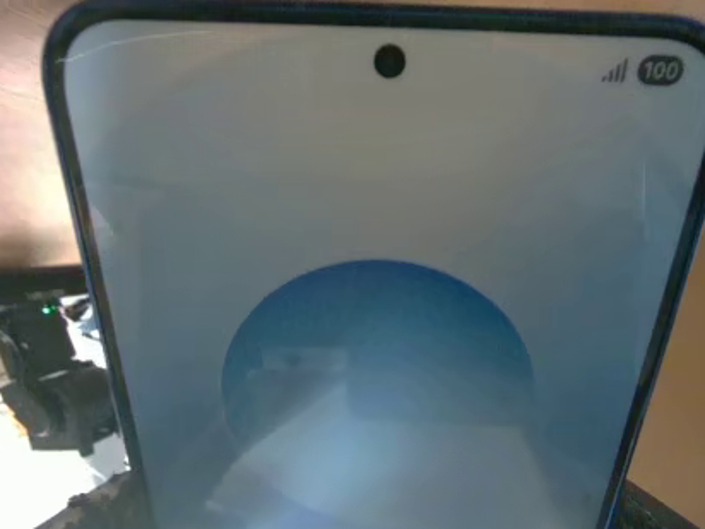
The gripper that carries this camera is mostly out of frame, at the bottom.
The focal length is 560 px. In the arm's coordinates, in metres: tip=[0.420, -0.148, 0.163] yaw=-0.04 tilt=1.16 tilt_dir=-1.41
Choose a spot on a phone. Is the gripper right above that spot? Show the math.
Phone: pixel (389, 187)
Spot straight below the gripper: (382, 506)
Error right in the picture: about 0.020 m
Error up in the picture: about 0.029 m
Picture right, in the arm's axes = (cos(yaw), sin(yaw)) = (cos(-0.04), sin(-0.04)) = (0.999, -0.040)
Picture up, in the arm's axes = (-sin(yaw), cos(yaw)) = (0.040, 0.999)
Move = error right * picture right + error up * picture up = 0.020 * (0.999, -0.040) + 0.029 * (0.040, 0.999) = (0.021, 0.028) m
Target = tip + move = (0.420, -0.148) + (0.021, 0.028) = (0.441, -0.120) m
Distance to move = sqrt(0.021^2 + 0.028^2) = 0.035 m
Lined up (within 0.02 m)? 0.035 >= 0.02, so no
